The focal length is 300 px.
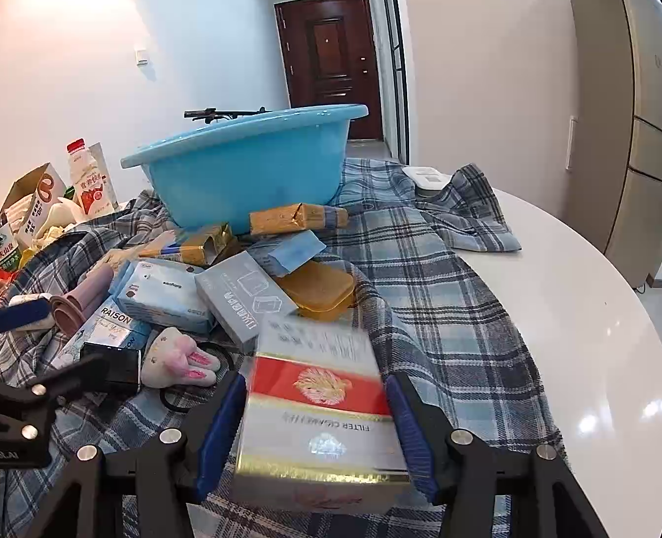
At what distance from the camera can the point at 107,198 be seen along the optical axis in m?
0.494

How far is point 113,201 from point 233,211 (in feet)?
1.616

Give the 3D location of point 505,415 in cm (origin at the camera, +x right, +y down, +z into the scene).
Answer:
(9.8, 7.8, 13.2)

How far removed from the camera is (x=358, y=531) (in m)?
0.094

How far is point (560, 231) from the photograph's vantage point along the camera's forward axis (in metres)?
0.295

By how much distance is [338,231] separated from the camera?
30.6 cm

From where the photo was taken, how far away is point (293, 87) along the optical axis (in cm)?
344.6

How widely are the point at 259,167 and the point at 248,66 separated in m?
2.738

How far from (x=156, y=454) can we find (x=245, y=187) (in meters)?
0.244

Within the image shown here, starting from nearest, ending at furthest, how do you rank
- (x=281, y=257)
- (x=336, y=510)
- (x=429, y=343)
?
(x=336, y=510) → (x=429, y=343) → (x=281, y=257)

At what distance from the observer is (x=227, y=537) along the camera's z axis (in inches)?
3.59

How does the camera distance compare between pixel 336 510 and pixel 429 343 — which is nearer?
pixel 336 510

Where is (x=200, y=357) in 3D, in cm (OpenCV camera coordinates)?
(-8.2, 5.5, 17.1)

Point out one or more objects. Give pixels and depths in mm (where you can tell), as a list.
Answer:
- white round table (587, 340)
- red-and-silver cigarette carton (321, 410): 97 mm
- blue plastic basin (247, 168): 251 mm

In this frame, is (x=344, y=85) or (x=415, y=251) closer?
(x=415, y=251)

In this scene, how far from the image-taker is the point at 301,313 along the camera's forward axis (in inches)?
8.02

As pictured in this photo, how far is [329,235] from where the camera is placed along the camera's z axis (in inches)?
11.73

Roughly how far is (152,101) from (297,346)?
1.589m
